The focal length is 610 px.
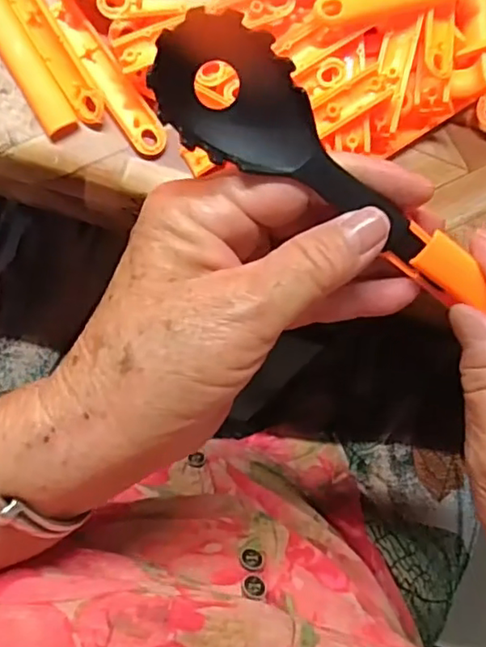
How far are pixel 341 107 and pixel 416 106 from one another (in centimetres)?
3.8

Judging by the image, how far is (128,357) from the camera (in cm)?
17.9

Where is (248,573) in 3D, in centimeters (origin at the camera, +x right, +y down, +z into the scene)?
(0.3, 11.4, 27.9)

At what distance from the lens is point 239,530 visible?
0.30 meters

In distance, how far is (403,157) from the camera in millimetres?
277

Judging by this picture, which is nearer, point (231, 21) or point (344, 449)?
point (231, 21)

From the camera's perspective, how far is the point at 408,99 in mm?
266

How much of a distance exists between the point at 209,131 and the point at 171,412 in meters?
0.09

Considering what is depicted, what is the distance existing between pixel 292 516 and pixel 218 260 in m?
0.21

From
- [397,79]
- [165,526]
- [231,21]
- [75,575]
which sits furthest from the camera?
[165,526]

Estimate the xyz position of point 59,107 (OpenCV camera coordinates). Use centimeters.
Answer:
(-7.7, -9.0, 25.4)

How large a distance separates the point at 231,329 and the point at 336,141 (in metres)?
0.12

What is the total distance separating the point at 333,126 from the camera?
25.5 centimetres

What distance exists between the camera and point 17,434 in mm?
189

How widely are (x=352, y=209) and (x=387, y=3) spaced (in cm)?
11.2

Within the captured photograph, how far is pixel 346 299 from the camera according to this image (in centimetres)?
22.4

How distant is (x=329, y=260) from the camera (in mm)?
190

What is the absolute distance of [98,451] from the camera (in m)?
0.19

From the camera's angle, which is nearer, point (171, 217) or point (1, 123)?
point (171, 217)

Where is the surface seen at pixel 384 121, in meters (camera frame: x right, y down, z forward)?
(0.061, -0.086, 0.261)

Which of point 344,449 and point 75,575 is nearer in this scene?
point 75,575

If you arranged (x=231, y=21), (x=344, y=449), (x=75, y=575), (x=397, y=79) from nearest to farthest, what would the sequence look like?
(x=231, y=21) < (x=75, y=575) < (x=397, y=79) < (x=344, y=449)

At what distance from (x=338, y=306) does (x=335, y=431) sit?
241mm
